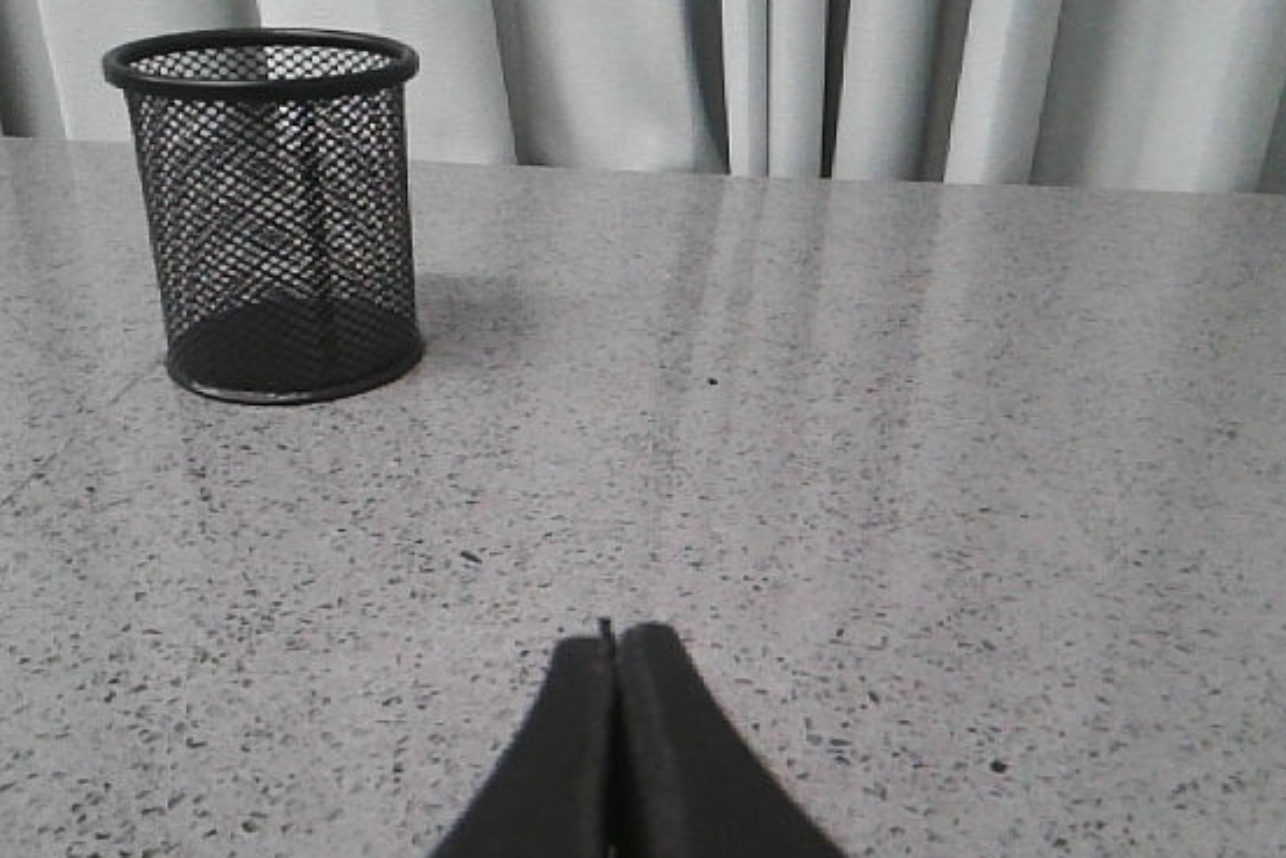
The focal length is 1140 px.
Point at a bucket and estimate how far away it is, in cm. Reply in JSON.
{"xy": [276, 213], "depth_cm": 32.6}
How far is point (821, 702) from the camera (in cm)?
23.2
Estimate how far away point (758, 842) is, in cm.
7.5
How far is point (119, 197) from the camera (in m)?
0.528
